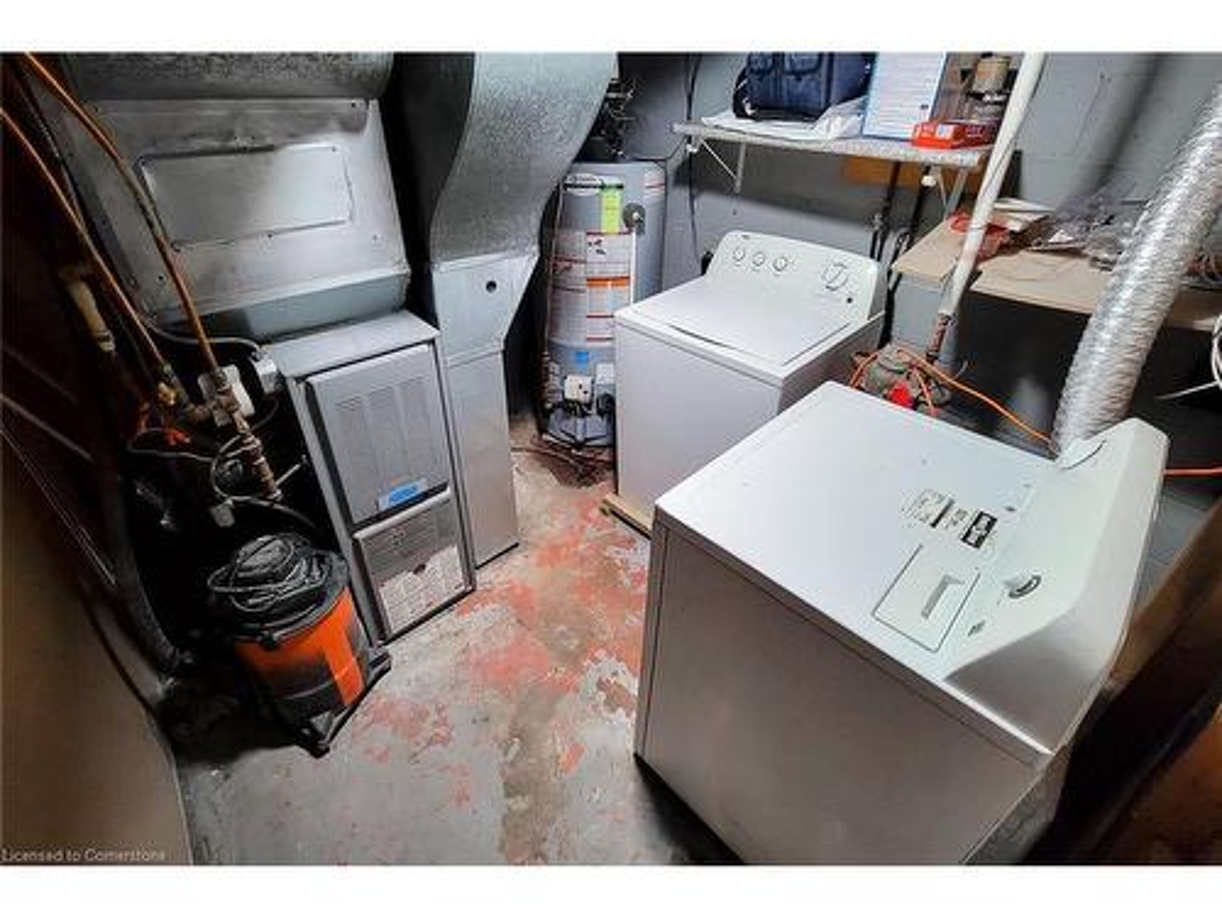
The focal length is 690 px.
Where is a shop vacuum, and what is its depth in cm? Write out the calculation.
Position in the image: (296, 634)
Endpoints: (252, 541), (340, 727)
Size in the image = √((340 - 252)² + (727 - 541)²) = 206 px
Real size ≈ 50.2 cm
Distance from the camera = focal length × real size / size in the image = 690 × 50.2 / 206 = 168.1 cm
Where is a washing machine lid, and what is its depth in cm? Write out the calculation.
Position in the image: (749, 319)
Endpoints: (639, 304), (841, 331)
Size in the image = √((841 - 639)² + (331 - 304)²) = 204 px
Real size ≈ 63.4 cm
Distance from the camera = focal length × real size / size in the image = 690 × 63.4 / 204 = 214.4 cm
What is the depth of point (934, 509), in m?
1.288
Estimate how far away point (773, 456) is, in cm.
142.9
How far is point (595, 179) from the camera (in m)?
2.417
